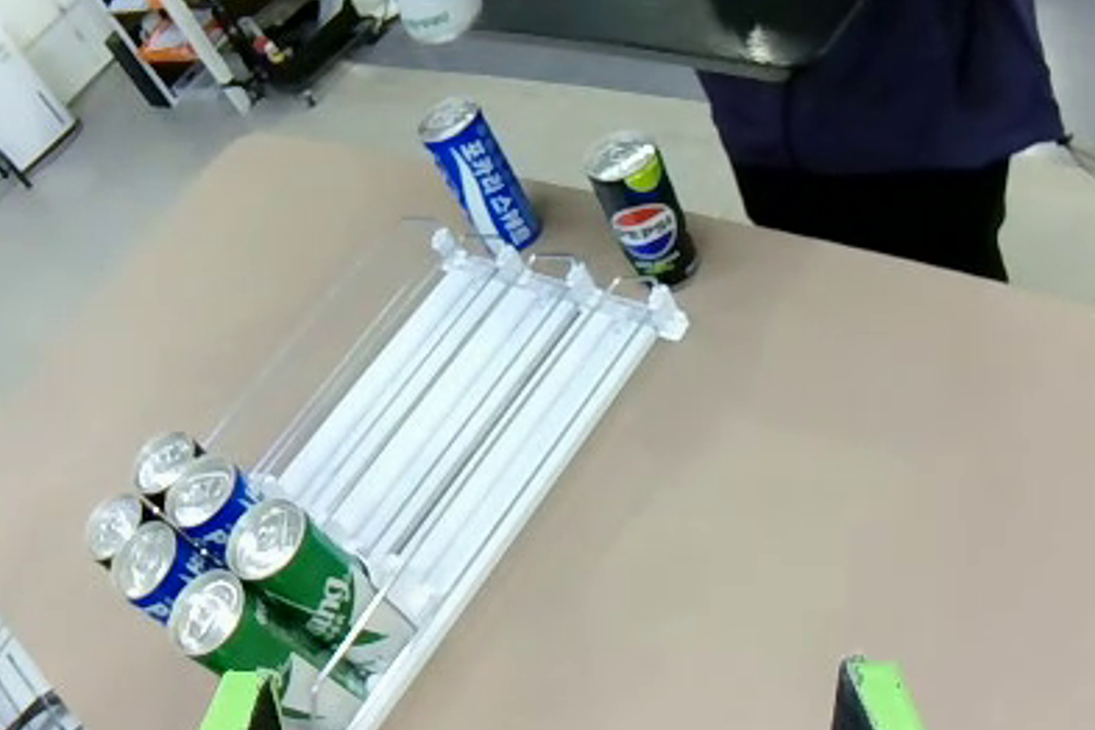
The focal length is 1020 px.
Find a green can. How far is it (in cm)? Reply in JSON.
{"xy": [310, 580], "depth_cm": 53.5}
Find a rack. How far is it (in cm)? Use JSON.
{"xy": [422, 441], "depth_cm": 72.8}
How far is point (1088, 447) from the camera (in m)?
0.541
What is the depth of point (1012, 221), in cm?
177.7
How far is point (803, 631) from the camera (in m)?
0.541
